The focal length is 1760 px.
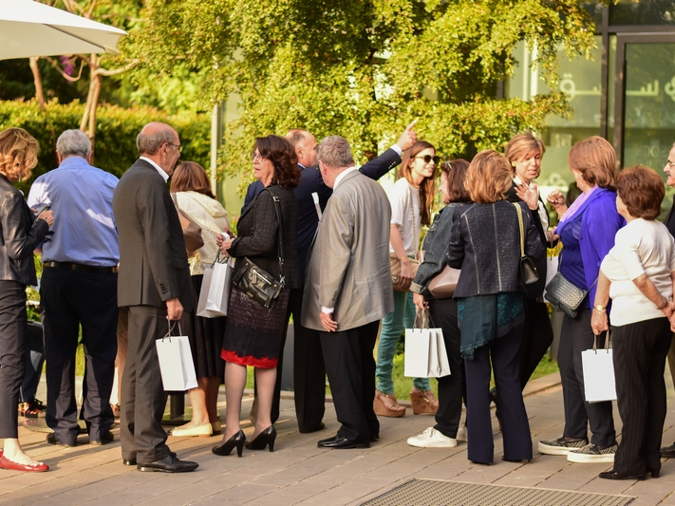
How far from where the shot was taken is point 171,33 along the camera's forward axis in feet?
60.7

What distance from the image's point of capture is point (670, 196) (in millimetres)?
24134

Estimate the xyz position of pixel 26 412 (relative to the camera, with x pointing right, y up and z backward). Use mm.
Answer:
(-2372, -1215, -13402)

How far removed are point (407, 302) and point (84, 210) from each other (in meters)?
3.57

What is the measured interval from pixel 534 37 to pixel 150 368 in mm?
7689

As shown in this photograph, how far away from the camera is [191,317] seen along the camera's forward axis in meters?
12.2

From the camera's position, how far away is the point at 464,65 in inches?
684

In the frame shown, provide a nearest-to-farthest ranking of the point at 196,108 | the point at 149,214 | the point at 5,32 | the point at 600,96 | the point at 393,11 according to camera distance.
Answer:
1. the point at 149,214
2. the point at 5,32
3. the point at 393,11
4. the point at 600,96
5. the point at 196,108

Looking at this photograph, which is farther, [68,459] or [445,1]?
[445,1]

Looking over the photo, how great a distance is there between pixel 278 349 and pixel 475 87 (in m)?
7.45

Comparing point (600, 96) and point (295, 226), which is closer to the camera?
point (295, 226)

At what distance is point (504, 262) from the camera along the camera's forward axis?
10.7 m

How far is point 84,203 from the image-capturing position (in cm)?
1171

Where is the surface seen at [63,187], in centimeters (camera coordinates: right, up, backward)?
(-183, 44, -1170)

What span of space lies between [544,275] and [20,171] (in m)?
3.51

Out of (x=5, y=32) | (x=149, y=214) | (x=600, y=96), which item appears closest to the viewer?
(x=149, y=214)

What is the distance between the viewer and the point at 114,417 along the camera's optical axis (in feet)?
43.1

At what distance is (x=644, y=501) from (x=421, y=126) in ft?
27.0

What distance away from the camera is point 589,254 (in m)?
10.8

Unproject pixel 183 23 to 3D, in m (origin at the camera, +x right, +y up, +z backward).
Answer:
(-1.59, 2.38, -18.22)

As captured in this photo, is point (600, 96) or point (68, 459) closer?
point (68, 459)

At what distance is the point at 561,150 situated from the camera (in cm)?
2569

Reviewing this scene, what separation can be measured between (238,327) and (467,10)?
6.28 m
